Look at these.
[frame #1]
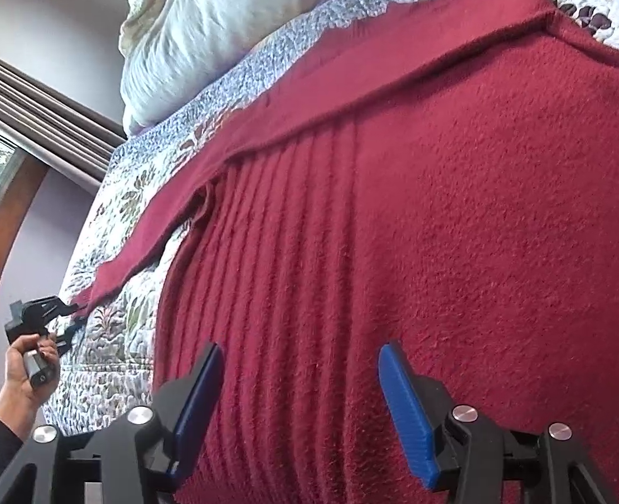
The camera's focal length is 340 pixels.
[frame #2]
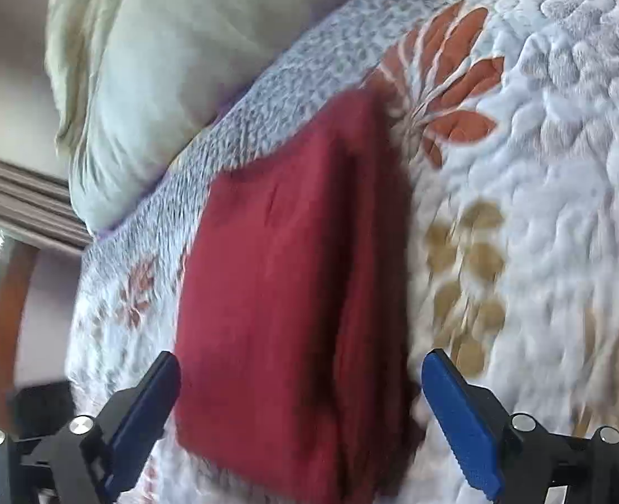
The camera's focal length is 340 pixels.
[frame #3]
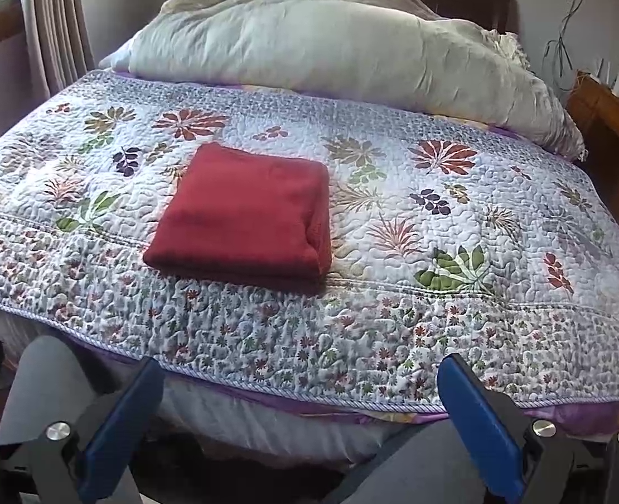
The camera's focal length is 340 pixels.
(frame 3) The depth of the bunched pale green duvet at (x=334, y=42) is 82.2 centimeters.
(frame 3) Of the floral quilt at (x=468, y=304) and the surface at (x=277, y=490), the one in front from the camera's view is the floral quilt at (x=468, y=304).
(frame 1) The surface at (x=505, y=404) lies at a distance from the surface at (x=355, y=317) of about 10.3 centimeters.
